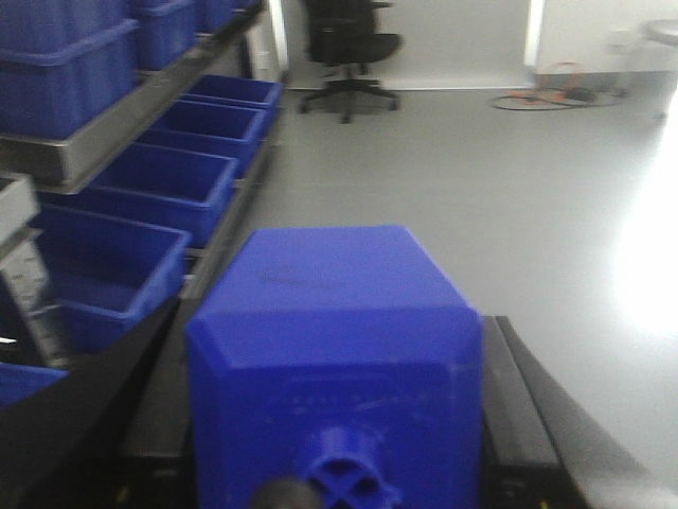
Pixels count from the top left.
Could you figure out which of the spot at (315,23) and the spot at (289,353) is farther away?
Of the spot at (315,23) and the spot at (289,353), the one sitting further away is the spot at (315,23).

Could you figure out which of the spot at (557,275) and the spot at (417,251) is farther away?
Of the spot at (557,275) and the spot at (417,251), the one sitting further away is the spot at (557,275).

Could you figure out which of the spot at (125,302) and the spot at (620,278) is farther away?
Of the spot at (125,302) and the spot at (620,278), the one sitting further away is the spot at (620,278).

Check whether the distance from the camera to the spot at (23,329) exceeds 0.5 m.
yes

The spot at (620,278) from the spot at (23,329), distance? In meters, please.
The spot at (620,278) and the spot at (23,329) sit about 1.72 m from each other.

